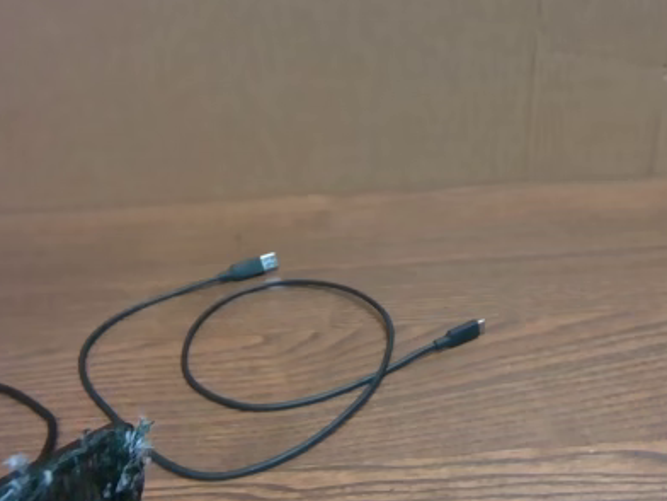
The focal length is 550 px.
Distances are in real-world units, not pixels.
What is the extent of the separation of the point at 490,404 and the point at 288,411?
0.404 feet

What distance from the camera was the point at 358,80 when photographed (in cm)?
57.6

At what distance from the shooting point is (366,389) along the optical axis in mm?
344

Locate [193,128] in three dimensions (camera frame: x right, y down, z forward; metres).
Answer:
(-0.145, -0.128, 0.616)

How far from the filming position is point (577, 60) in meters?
0.544

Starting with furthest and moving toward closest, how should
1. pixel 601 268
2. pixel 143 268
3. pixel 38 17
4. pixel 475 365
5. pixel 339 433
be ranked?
pixel 38 17
pixel 143 268
pixel 601 268
pixel 475 365
pixel 339 433

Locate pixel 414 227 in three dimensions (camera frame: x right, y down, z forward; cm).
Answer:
(8.0, -2.2, 53.8)

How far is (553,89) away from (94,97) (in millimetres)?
476

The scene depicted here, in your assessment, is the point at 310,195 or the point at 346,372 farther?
the point at 310,195

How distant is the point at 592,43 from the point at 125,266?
504mm

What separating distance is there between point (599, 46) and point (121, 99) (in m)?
0.495

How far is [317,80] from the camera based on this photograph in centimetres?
58.1

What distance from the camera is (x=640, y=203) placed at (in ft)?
1.734

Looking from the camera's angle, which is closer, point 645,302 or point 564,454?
point 564,454

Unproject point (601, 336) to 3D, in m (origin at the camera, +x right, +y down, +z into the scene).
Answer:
(0.187, 0.060, 0.361)

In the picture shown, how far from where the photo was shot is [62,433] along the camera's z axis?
354 millimetres

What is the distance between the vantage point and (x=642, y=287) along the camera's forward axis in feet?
1.328

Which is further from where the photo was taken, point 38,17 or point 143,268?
point 38,17

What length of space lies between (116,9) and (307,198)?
25.5 centimetres

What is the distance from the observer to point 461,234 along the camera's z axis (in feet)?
1.693

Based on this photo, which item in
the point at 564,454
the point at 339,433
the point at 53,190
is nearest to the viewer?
the point at 564,454

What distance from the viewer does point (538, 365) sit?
34.5 cm

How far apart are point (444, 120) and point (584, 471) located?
1.332 ft
